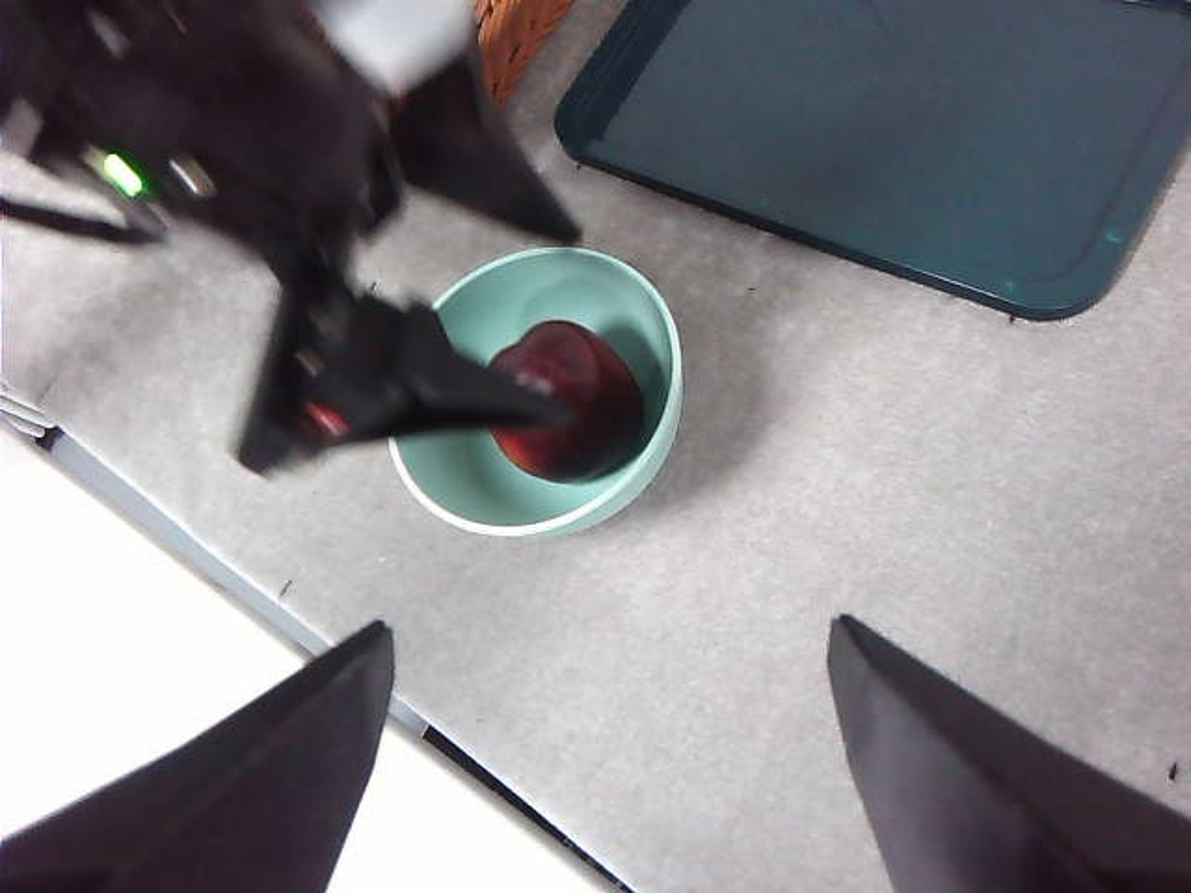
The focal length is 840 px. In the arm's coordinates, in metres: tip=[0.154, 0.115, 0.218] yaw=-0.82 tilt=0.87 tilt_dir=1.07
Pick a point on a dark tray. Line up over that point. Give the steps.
Dark tray: pixel (981, 149)
Spot straight below the gripper: (805, 760)
Error right in the image ≈ 0.095 m
Error up in the image ≈ 0.237 m
Image right, in the arm's axes = (cos(yaw), sin(yaw)) = (cos(-0.82), sin(-0.82)) = (0.682, -0.731)
Image up, in the arm's axes = (-sin(yaw), cos(yaw)) = (0.731, 0.682)
Move = error right * image right + error up * image up = 0.095 * (0.682, -0.731) + 0.237 * (0.731, 0.682) = (0.238, 0.092) m
Target = tip + move = (0.154, 0.115) + (0.238, 0.092) = (0.392, 0.207) m
Length of the move = sqrt(0.238^2 + 0.092^2) = 0.255 m
Lined up to begin with (within 0.02 m)? 0.255 >= 0.02, so no
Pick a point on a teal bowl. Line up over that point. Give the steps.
Teal bowl: pixel (456, 473)
Spot straight below the gripper: (805, 760)
Error right in the image ≈ -0.119 m
Error up in the image ≈ 0.104 m
Image right, in the arm's axes = (cos(yaw), sin(yaw)) = (cos(-0.82), sin(-0.82)) = (0.682, -0.731)
Image up, in the arm's axes = (-sin(yaw), cos(yaw)) = (0.731, 0.682)
Move = error right * image right + error up * image up = -0.119 * (0.682, -0.731) + 0.104 * (0.731, 0.682) = (-0.005, 0.158) m
Target = tip + move = (0.154, 0.115) + (-0.005, 0.158) = (0.149, 0.273) m
Length of the move = sqrt((-0.005)^2 + 0.158^2) = 0.158 m
Lined up to begin with (within 0.02 m)? 0.158 >= 0.02, so no
